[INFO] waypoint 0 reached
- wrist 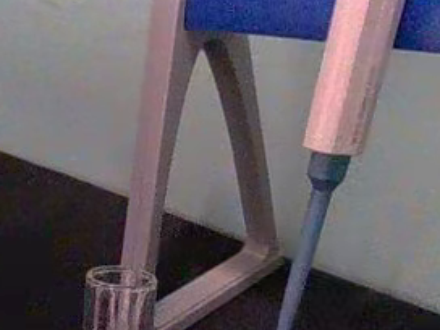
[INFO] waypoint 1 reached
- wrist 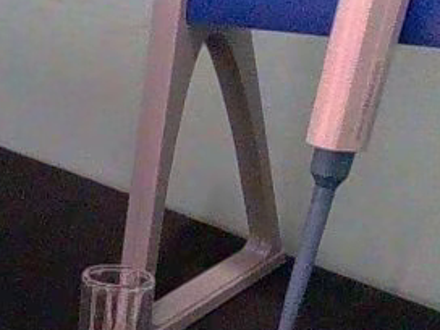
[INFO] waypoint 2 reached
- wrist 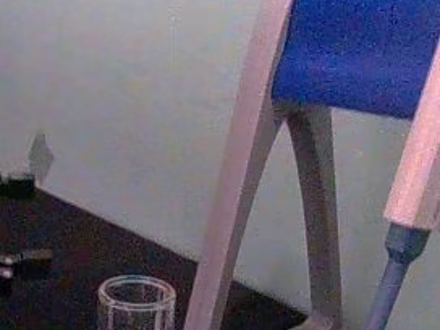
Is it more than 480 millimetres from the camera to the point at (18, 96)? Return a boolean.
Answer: true
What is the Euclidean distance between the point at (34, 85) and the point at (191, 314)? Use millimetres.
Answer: 523
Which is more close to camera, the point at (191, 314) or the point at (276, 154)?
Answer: point at (191, 314)
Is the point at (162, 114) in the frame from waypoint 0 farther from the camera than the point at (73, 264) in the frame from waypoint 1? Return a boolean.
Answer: false
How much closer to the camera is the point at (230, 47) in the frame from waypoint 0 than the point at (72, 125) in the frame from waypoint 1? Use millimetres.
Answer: 267
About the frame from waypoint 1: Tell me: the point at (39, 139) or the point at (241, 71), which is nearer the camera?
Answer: point at (241, 71)
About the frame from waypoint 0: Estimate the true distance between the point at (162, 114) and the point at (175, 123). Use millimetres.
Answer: 13
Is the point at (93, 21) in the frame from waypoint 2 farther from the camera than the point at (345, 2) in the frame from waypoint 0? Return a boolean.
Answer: true
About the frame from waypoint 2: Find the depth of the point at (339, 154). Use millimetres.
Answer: 521
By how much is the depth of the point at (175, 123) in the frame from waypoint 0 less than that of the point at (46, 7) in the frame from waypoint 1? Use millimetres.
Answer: 258
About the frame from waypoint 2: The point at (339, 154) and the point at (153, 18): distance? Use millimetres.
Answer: 244
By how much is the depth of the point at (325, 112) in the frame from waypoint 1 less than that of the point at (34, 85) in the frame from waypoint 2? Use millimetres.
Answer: 555
